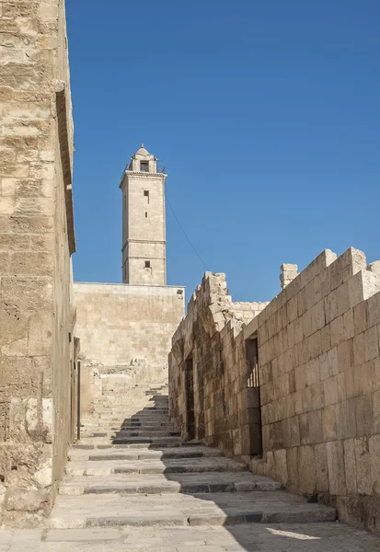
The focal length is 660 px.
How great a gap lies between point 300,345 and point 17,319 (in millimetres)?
3204

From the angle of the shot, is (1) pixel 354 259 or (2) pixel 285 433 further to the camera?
(2) pixel 285 433

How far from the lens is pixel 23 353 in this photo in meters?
5.88

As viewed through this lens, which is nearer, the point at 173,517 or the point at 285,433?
the point at 173,517

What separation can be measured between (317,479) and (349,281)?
7.18ft

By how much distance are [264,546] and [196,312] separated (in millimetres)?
9063

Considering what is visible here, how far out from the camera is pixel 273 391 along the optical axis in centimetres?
855

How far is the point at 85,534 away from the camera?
17.9ft

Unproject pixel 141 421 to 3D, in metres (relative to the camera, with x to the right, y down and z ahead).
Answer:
(-1.24, 3.70, 16.77)

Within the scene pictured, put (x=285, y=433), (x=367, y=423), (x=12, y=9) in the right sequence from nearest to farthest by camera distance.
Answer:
(x=367, y=423), (x=12, y=9), (x=285, y=433)

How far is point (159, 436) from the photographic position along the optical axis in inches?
585

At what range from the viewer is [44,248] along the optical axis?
6.14 m

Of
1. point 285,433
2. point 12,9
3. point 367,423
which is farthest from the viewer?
point 285,433

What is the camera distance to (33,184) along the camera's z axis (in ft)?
20.5

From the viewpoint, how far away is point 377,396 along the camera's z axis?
5.33 m

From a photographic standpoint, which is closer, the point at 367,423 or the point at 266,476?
the point at 367,423

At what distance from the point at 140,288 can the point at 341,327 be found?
30.1 meters

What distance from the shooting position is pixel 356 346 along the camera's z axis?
5.84m

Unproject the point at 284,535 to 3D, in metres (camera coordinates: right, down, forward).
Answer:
(0.80, 2.19, 5.57)

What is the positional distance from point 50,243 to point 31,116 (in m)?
1.26

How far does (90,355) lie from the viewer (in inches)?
1364

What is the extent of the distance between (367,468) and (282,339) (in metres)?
2.78

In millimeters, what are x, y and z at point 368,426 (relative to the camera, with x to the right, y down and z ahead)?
(1488, 1254, 5504)
